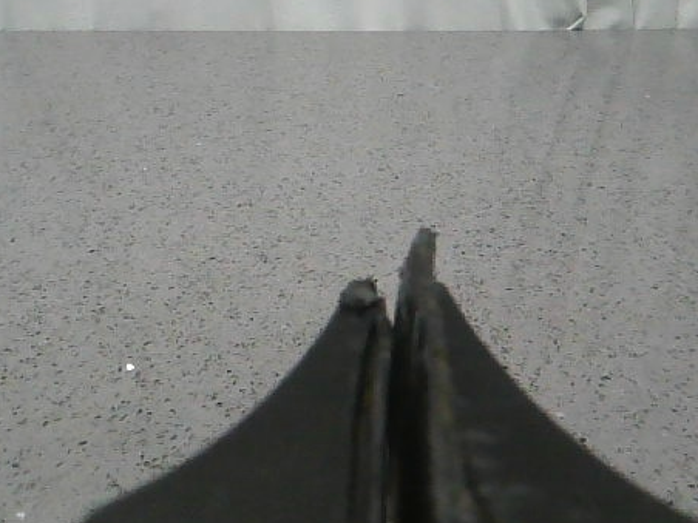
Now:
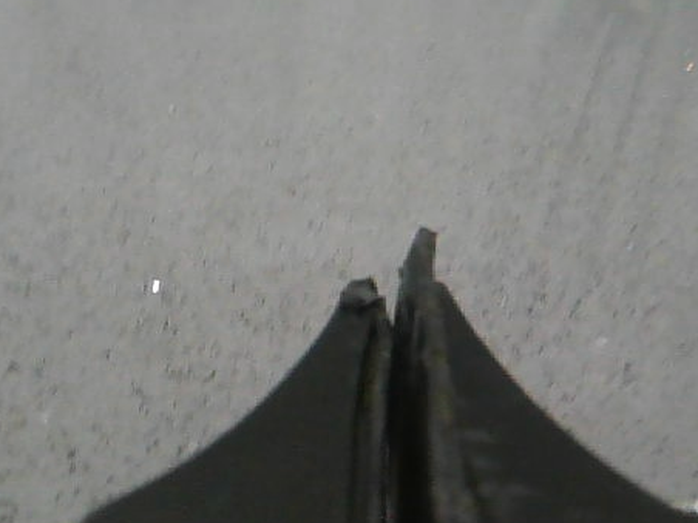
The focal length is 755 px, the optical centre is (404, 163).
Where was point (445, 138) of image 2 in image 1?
[415, 192]
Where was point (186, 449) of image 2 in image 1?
out of view
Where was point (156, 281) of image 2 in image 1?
[132, 357]
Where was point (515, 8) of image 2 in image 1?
[483, 49]
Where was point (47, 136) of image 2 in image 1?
[21, 201]
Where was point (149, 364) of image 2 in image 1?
[125, 448]
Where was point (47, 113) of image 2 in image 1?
[21, 175]
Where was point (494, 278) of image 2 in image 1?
hidden
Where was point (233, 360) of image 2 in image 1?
[209, 440]
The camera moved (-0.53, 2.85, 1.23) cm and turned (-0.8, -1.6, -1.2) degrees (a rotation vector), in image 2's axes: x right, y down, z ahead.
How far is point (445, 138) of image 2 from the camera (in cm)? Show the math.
Match in image 1: (415, 192)
Lens distortion: small
Corrected for the turn = (415, 192) rotated by (0.8, 1.6, 1.2) degrees = (436, 182)
Shift in y = 182 - 138 = 44 px
Pixels from centre = 182 - 163 = 19 px
Depth = (focal length * move down - pixels from centre * move ahead) / shift = (755 * 2.85 - 19 * 1.23) / 44 = (2151.75 - 23.37) / 44 = 2128.38 / 44 = 48.4 cm
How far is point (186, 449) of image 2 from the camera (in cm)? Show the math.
Match in image 1: out of view, so can't triangulate
Estimated depth ~ 26.4 cm
